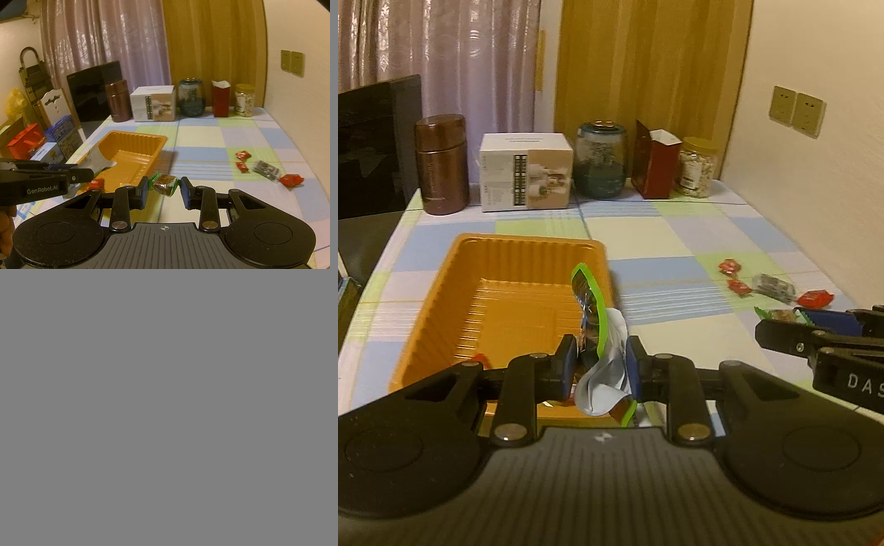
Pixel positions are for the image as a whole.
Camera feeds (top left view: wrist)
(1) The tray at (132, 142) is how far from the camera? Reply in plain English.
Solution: Depth: 50.3 cm.
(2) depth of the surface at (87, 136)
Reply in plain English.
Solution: Close to 110.9 cm.
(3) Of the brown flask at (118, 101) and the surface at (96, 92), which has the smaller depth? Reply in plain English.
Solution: The brown flask at (118, 101), by the look of it.
